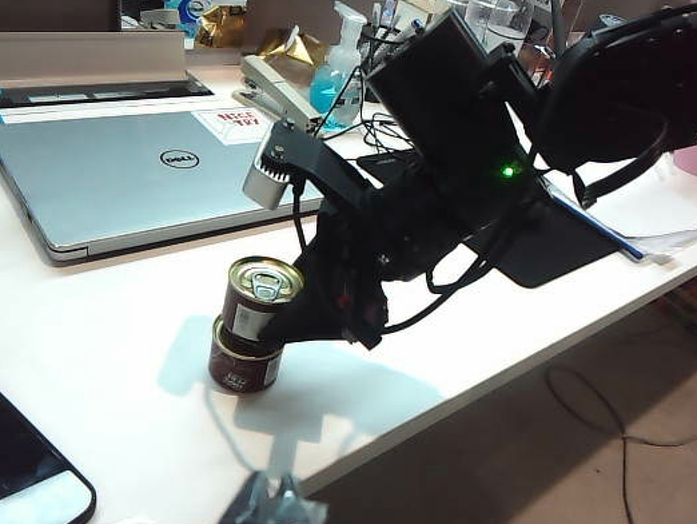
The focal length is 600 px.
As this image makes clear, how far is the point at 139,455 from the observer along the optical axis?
37.8 cm

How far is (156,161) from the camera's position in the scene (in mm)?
628

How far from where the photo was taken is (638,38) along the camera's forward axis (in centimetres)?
28.1

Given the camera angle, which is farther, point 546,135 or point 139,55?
point 139,55

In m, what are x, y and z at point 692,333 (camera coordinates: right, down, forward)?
(1.143, 0.237, 2.067)

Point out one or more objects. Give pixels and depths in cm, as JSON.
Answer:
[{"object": "worktop", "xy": [134, 333], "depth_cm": 45.8}]

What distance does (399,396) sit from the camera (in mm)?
469

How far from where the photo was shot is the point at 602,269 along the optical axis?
698 mm

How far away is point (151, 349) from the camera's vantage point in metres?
0.449

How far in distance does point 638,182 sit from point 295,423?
2.287 ft

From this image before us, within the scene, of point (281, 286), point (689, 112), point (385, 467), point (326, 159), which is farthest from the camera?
point (385, 467)

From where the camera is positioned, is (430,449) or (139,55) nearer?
(139,55)

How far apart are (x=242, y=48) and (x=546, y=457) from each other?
3.813 ft

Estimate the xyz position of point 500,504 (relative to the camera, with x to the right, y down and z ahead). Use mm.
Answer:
(330, 529, 1348)

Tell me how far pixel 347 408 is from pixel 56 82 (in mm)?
615

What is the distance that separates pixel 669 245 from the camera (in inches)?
29.93

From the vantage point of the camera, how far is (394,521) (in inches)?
49.33

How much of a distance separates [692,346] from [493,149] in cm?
199.2
